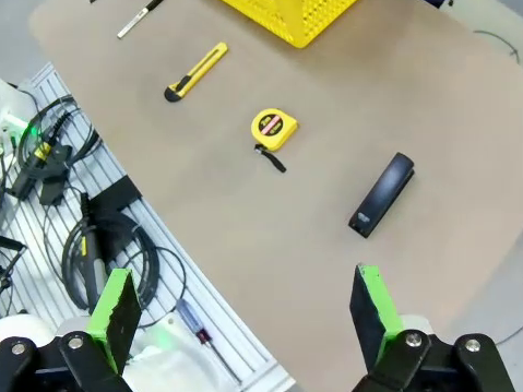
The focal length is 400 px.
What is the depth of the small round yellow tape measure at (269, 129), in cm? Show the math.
True span ≈ 6.1 cm
Endpoints: (259, 142), (284, 112)
Apparent span = √((284 - 259)² + (142 - 112)²) = 39 px
Depth = focal length · true span / apparent span = 400 · 6.1 / 39 = 62.6 cm
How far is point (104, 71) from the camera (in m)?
0.777
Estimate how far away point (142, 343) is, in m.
0.664
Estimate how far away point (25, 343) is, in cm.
8.5
